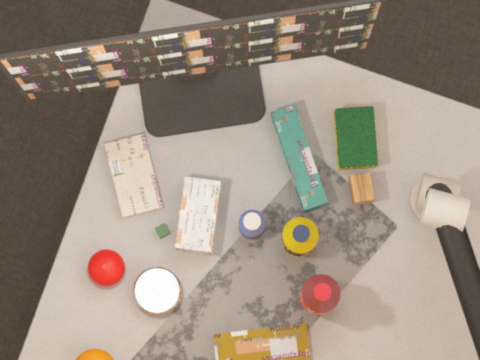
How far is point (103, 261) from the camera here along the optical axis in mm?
2905

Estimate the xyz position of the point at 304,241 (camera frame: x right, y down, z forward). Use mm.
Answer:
(111, 105, 2833)

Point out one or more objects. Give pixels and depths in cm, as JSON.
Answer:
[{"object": "cube", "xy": [162, 230], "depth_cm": 295.1}, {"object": "can", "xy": [157, 291], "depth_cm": 292.3}]

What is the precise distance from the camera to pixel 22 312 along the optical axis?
360.9cm

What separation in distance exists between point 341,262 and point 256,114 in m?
0.307

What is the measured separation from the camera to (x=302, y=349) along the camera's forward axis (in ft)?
9.616

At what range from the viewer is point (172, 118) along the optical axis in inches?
117.52

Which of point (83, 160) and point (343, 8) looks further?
point (83, 160)

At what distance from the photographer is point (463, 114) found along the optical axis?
2992 mm

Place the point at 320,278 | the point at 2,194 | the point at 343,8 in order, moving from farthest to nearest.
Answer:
the point at 2,194, the point at 320,278, the point at 343,8

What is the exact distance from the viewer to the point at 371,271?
9.710 ft

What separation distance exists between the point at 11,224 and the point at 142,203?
75.5 centimetres

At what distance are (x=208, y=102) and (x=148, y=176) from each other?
0.174 m

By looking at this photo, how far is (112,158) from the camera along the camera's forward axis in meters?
2.962

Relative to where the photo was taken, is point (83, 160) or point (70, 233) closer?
point (70, 233)

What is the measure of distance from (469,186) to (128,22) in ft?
3.386

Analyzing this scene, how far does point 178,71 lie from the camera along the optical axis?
2.823 m

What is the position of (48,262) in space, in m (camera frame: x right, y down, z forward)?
(-0.419, 0.181, 3.621)
